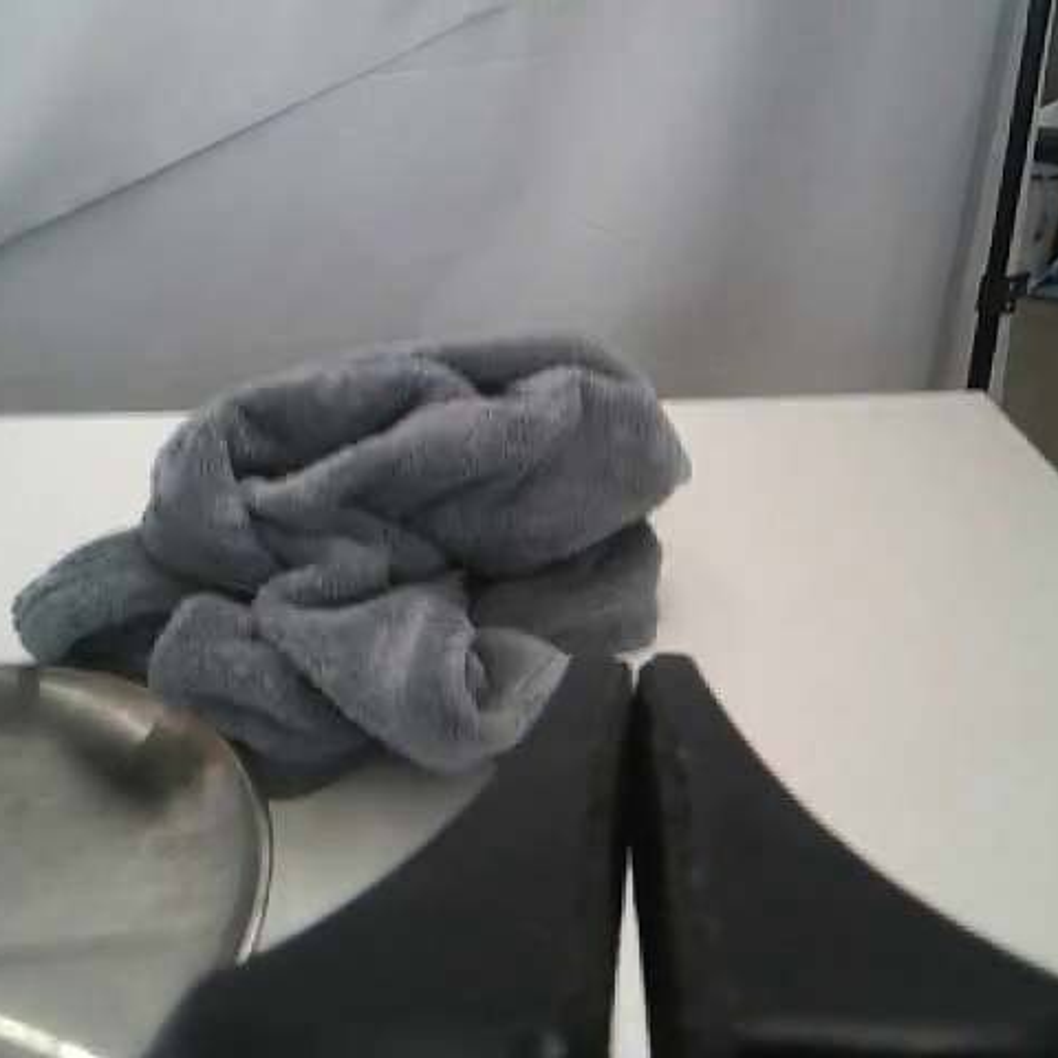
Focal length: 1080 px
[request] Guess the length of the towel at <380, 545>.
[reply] Around 25.2cm long.
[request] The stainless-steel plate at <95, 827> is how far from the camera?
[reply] Maybe 37.1cm.
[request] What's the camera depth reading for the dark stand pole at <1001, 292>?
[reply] 110.9cm from the camera.
